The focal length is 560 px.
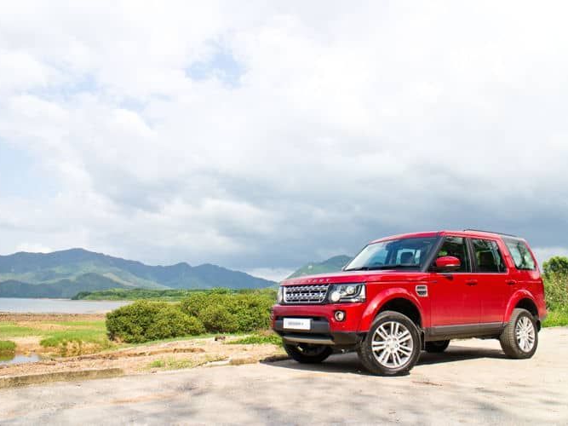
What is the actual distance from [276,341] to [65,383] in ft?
19.6

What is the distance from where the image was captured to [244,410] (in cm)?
545

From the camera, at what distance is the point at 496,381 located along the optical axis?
7439 mm

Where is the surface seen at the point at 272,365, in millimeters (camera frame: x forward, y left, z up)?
(9066, 179, -2492)

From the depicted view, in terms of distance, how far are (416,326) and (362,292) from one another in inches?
45.7

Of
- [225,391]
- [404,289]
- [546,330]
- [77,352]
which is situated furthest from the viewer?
[77,352]

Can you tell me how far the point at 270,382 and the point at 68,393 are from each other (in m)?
2.42

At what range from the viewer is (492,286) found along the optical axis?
31.1 ft

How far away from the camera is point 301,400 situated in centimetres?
599

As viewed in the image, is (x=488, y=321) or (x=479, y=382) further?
(x=488, y=321)

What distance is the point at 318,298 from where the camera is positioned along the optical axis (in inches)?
323

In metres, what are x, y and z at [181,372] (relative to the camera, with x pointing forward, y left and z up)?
(8.31, 1.52, -2.38)

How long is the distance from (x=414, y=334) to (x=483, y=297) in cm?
198

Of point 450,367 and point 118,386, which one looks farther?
point 450,367

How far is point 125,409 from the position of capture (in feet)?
18.4

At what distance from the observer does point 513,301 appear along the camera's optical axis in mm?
9787

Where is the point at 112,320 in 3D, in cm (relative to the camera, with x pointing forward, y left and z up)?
(1988, 608, -384)

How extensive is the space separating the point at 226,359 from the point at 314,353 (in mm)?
1633

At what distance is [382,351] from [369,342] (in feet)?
1.01

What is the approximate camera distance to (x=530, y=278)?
10.4 meters

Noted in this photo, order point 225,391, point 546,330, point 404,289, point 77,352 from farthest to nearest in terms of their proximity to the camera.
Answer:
1. point 77,352
2. point 546,330
3. point 404,289
4. point 225,391

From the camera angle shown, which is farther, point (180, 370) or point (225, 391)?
point (180, 370)

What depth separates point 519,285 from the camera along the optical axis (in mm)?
10026
